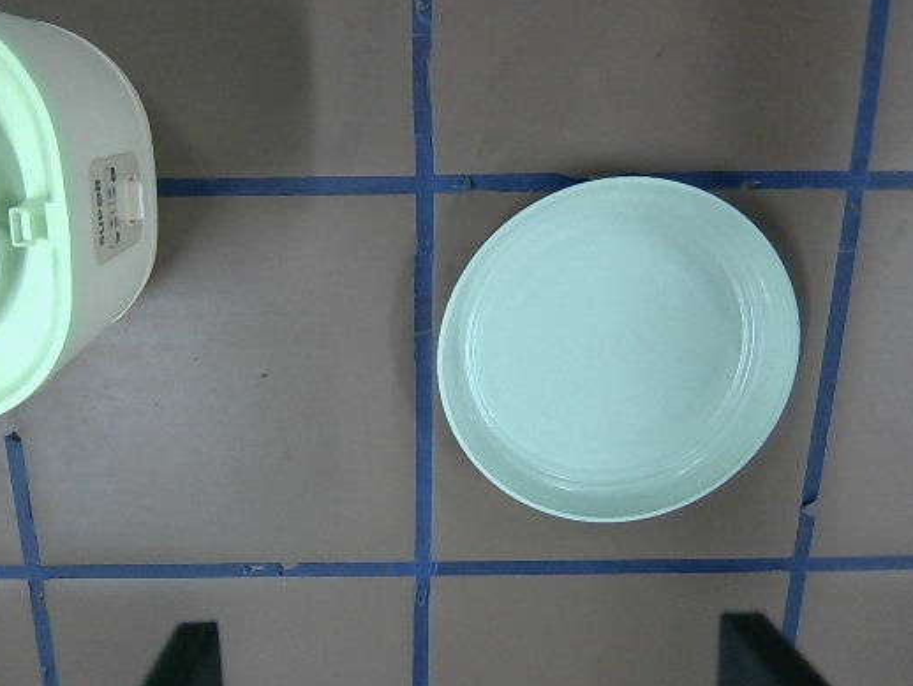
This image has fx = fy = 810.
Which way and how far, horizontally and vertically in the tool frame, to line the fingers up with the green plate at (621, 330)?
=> 11.0 cm to the right and 3.4 cm up
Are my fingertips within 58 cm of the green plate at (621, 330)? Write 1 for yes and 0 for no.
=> 1
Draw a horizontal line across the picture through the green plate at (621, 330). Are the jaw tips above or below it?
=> below
